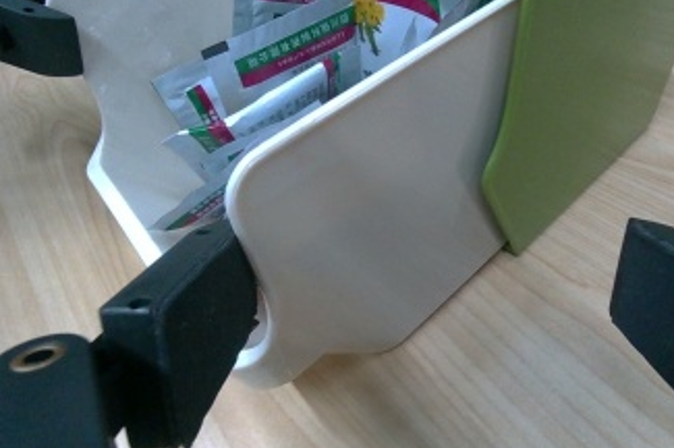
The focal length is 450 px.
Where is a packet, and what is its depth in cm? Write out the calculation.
Pixel: (268, 52)
Edge pixels: (217, 83), (351, 9)
Apparent size = √((351 - 217)² + (83 - 9)²) = 153 px
Actual size ≈ 6.1 cm
Distance = focal length × actual size / apparent size = 450 × 6.1 / 153 = 17.9 cm
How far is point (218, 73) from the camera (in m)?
0.177
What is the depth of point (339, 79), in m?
0.190
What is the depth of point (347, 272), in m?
0.101
